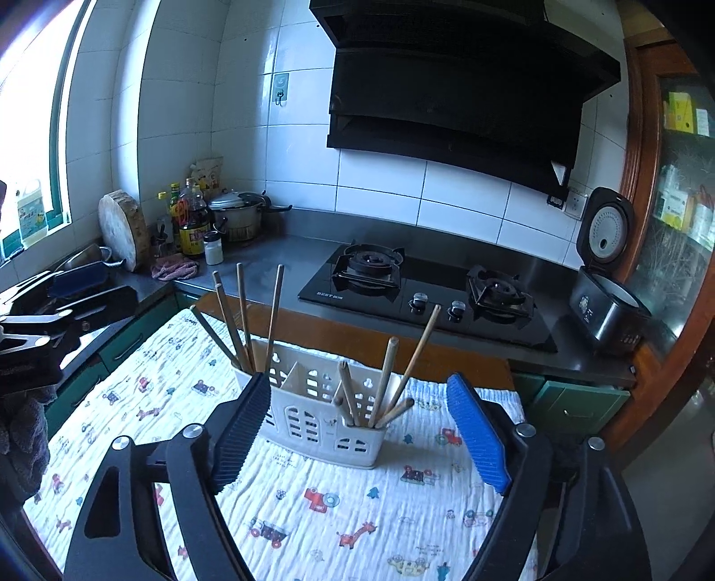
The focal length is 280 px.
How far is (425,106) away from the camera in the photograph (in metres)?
0.709

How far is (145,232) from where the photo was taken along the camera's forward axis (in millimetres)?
691

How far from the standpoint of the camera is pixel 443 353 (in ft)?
1.890

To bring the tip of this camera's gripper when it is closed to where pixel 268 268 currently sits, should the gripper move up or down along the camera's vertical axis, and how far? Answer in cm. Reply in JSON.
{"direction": "up", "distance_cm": 15.3}

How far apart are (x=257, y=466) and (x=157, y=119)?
118.4 centimetres

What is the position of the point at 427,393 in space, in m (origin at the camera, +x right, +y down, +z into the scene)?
(0.128, 0.161, 0.468)

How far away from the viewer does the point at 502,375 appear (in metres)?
0.523

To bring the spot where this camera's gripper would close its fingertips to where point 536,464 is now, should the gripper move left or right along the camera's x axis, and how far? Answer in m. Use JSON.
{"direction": "right", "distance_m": 0.051}

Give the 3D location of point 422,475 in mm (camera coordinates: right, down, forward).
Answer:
(94, 244, 331)

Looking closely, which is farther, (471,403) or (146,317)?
(146,317)

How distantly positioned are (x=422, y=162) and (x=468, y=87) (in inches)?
13.59

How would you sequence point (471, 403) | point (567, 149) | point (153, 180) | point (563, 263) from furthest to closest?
point (563, 263)
point (153, 180)
point (567, 149)
point (471, 403)

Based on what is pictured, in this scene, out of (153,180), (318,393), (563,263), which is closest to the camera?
(318,393)

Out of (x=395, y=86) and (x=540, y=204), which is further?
(x=540, y=204)

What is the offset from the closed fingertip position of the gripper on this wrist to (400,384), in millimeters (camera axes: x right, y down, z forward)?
(45, 47, 147)

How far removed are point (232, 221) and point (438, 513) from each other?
3.542ft

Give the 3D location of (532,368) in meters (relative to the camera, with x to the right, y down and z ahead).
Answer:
(0.449, 0.163, 0.589)

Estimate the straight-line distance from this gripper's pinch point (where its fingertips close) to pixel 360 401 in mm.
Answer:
231

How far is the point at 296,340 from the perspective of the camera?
1.853ft

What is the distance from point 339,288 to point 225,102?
41.18 inches

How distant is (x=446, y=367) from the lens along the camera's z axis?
1.764 ft

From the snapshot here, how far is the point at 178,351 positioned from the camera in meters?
0.484

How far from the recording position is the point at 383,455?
1.174 ft

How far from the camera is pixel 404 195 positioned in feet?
3.211

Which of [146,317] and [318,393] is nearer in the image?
[318,393]

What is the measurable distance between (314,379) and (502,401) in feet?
1.188

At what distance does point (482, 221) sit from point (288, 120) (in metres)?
0.870
